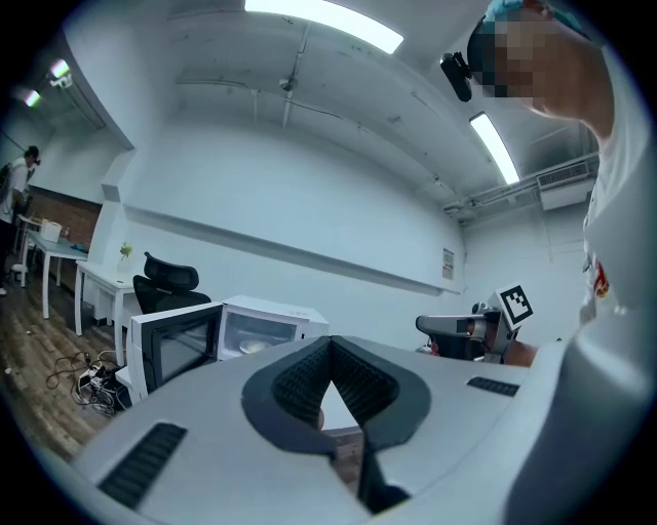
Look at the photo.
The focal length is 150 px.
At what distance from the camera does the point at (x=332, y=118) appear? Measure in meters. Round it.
1.6

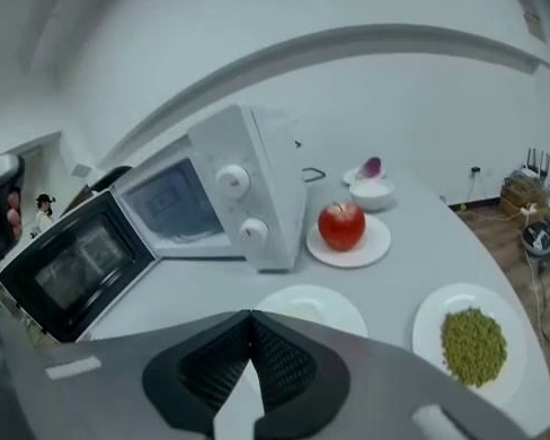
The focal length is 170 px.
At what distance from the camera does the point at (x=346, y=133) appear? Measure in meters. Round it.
1.1

